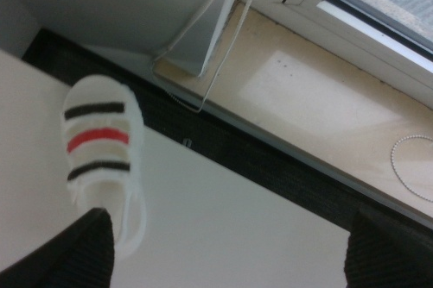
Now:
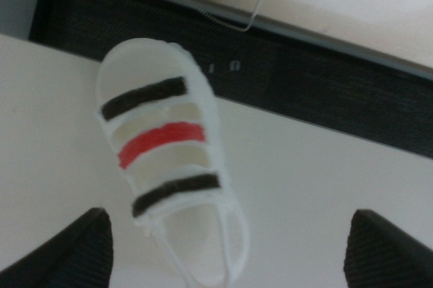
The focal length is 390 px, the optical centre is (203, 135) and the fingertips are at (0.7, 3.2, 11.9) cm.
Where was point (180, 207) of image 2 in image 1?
[100, 179]
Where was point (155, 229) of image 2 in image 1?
[79, 195]
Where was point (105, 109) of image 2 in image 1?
[66, 113]
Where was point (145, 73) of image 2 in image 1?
[100, 96]
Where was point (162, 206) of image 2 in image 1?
[89, 175]
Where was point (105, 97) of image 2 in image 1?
[69, 105]
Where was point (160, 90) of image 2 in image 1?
[107, 107]
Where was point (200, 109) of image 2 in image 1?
[130, 124]
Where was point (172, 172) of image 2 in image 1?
[101, 156]
